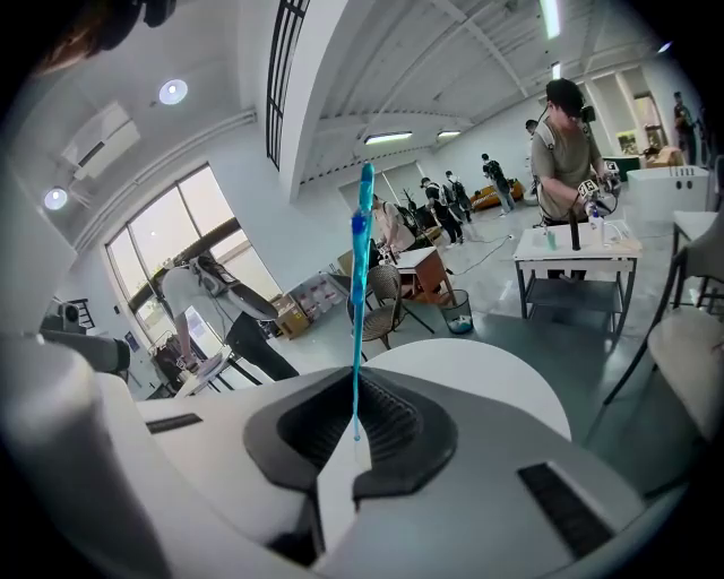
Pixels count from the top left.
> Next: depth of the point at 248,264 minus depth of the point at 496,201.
About -1.8ft
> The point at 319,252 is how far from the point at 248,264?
About 5.5ft
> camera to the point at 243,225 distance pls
About 10.5ft
